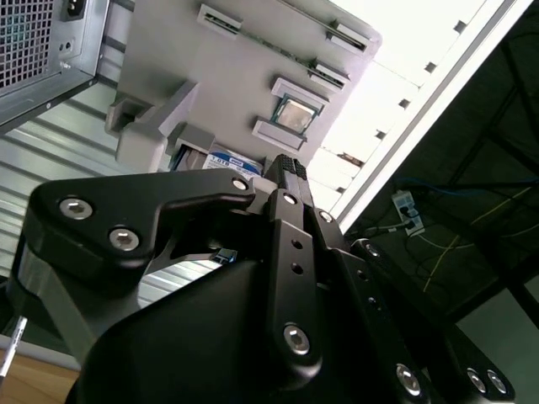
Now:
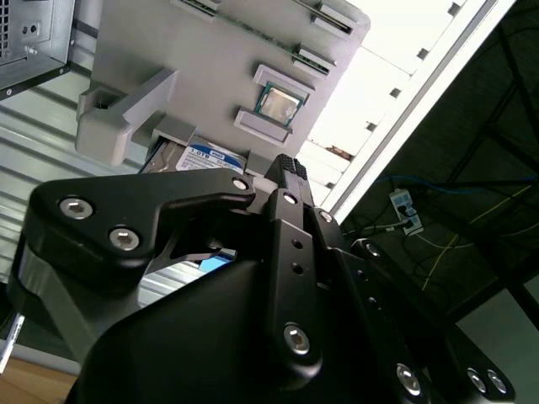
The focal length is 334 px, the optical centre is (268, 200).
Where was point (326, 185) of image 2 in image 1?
[337, 190]
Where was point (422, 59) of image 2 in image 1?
[430, 72]
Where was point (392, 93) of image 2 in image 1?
[401, 104]
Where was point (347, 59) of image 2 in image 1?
[360, 73]
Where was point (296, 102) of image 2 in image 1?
[312, 112]
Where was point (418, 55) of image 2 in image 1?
[426, 69]
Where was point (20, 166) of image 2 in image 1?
[45, 171]
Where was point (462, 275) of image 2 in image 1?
[463, 275]
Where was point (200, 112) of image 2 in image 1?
[220, 121]
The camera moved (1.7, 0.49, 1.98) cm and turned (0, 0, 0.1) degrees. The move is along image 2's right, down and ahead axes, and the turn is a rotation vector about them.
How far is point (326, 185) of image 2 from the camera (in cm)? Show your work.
In image 1: (337, 190)
Lens distortion: small
Without the rotation = (337, 190) rotated by (0, 0, -0.1) degrees = (337, 190)
Disparity in x = 337 - 326 = 11 px
Pixels from centre = 337 - 268 = 69 px
Depth = (focal length × move right - pixels from centre × move ahead) / disparity = (334 × 1.7 - 69 × 1.98) / 11 = (567.8 - 136.62) / 11 = 431.18 / 11 = 39.2 cm
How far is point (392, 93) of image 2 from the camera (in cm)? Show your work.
In image 1: (401, 104)
Lens distortion: small
Without the rotation = (401, 104) rotated by (0, 0, -0.1) degrees = (401, 104)
Disparity in y = 104 - 93 = 11 px
Pixels from centre = 104 - 200 = -96 px
Depth = (focal length × move down - pixels from centre × move ahead) / disparity = (334 × 0.49 - (-96) × 1.98) / 11 = (163.66 - (-190.08)) / 11 = 353.74 / 11 = 32.2 cm
